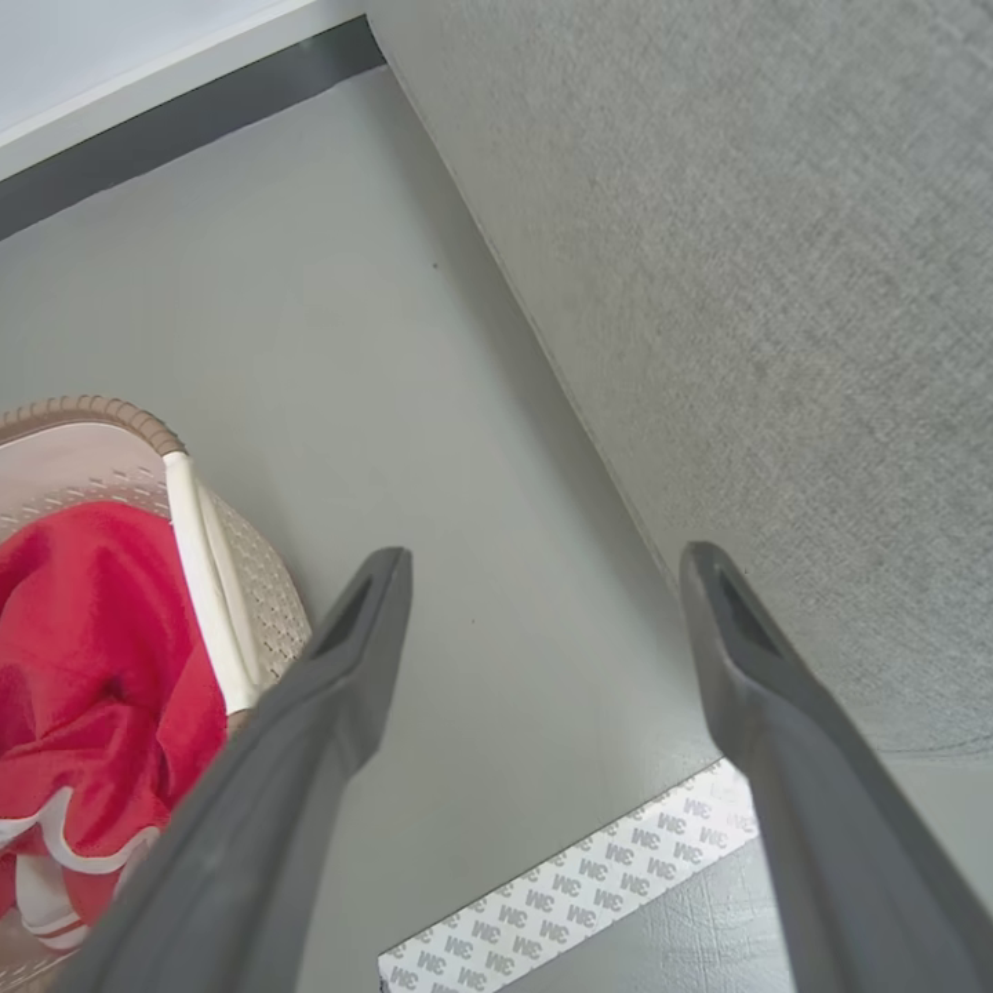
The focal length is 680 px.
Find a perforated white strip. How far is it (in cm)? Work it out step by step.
Pixel: (687, 829)
Opposite edges: (550, 859), (593, 934)
Apparent size = √((593 - 550)² + (934 - 859)²) = 86 px
Actual size ≈ 4.4 cm
Distance from the camera = focal length · actual size / apparent size = 680 · 4.4 / 86 = 34.8 cm
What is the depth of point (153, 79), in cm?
50.3
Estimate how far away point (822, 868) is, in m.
0.066
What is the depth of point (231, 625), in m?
0.260
